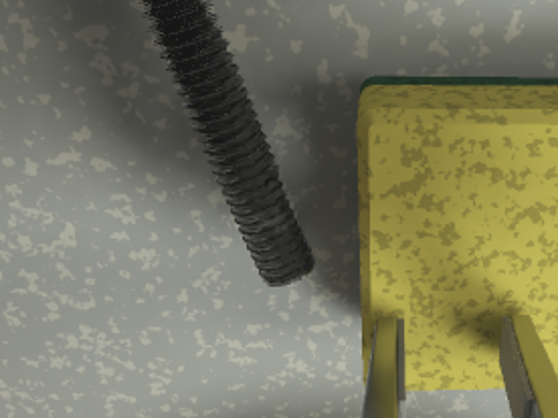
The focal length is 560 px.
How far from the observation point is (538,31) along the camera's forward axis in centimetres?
10.3

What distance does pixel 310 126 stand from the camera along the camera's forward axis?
119 millimetres

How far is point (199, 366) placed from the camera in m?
0.155

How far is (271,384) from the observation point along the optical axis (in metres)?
0.154

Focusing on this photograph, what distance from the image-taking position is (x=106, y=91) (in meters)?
0.124

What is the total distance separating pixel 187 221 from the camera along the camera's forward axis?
5.30 inches

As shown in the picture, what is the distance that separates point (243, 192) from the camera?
0.351ft

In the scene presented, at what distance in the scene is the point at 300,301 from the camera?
0.140 meters

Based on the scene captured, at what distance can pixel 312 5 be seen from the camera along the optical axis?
109 mm
